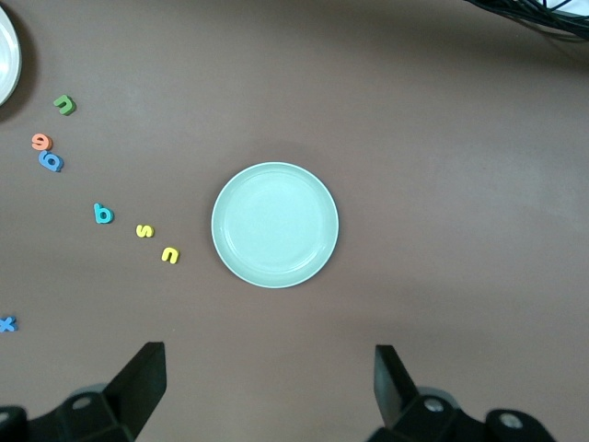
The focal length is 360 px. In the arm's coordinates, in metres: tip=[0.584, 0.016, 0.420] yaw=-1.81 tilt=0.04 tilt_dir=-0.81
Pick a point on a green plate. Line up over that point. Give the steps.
Green plate: pixel (275, 226)
Spot straight below the gripper: (282, 237)
Offset right in the image ≈ -0.012 m
Offset up in the image ≈ 0.019 m
Image right, in the arm's axes = (cos(yaw), sin(yaw)) = (cos(-1.81), sin(-1.81)) = (-0.237, -0.972)
Image up, in the arm's axes = (-sin(yaw), cos(yaw)) = (0.972, -0.237)
Move = offset right * image right + offset up * image up = -0.012 * (-0.237, -0.972) + 0.019 * (0.972, -0.237) = (0.021, 0.007) m
Target = tip + move = (0.584, 0.016) + (0.021, 0.007) = (0.605, 0.023) m
Length of the move = sqrt(0.021^2 + 0.007^2) = 0.022 m
Already lined up (within 0.02 m)? 0.022 >= 0.02, so no
